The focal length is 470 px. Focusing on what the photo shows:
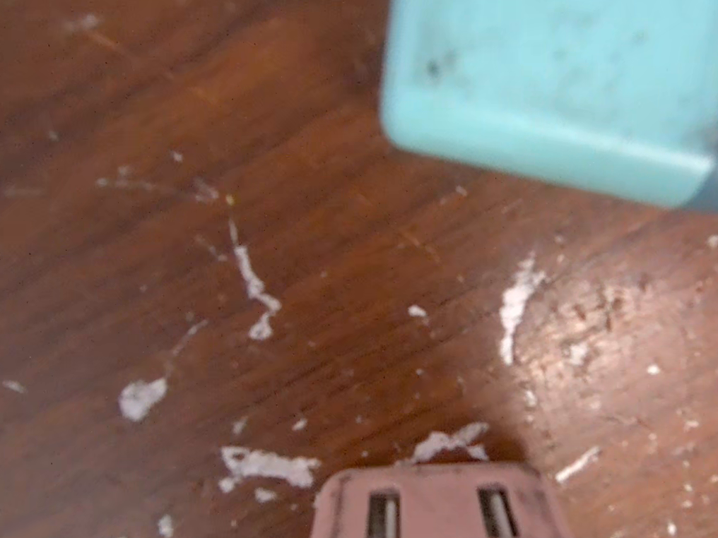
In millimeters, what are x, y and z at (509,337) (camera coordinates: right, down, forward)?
(26, 11, 77)

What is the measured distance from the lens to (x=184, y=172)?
71mm

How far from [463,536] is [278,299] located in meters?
0.044

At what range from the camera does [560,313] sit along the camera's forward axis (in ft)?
0.248

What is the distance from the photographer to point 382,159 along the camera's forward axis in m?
0.069

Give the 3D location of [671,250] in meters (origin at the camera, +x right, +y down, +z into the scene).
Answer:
(0.052, -0.003, 0.072)

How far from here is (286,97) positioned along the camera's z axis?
68 mm

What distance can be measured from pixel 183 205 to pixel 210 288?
0.012 metres

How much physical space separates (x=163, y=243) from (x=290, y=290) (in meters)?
0.019

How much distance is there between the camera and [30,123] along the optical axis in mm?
70

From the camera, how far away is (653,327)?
0.076m

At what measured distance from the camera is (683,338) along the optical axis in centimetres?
7.7

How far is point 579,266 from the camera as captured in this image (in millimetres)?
73

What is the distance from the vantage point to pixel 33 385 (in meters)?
0.082

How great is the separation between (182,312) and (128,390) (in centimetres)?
1.6

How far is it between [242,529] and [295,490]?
0.041 ft

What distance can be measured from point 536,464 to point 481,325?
0.030 metres

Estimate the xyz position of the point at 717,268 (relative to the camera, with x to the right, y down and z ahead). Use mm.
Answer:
(61, 0, 73)
